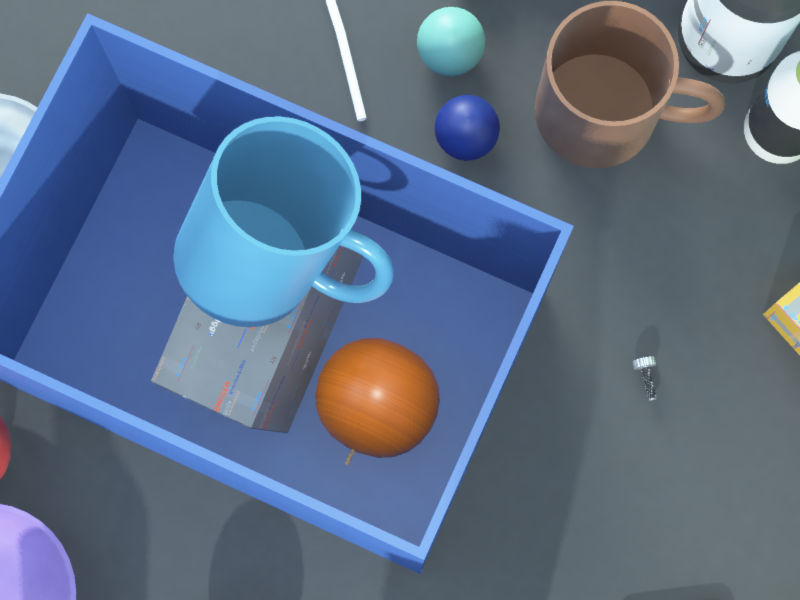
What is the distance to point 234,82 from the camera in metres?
0.91

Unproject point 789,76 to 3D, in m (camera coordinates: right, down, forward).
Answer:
(0.237, -0.136, 0.983)

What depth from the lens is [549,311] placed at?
41.47 inches

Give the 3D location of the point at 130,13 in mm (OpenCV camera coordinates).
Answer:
(-183, -194, 1096)

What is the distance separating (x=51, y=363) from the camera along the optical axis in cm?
104.3

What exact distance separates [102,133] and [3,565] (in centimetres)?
27.9

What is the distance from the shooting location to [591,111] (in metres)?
1.08

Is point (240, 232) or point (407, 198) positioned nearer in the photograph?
point (240, 232)

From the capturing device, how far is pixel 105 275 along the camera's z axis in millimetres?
1055

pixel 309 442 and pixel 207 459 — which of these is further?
pixel 309 442

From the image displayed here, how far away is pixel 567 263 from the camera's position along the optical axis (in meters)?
1.06

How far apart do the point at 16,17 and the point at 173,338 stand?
0.27 metres

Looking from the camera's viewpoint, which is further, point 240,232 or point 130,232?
point 130,232

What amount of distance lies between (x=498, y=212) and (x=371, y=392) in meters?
0.14

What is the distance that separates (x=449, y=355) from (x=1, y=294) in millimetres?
284

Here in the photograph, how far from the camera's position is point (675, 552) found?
3.349ft

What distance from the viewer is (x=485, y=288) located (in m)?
1.05
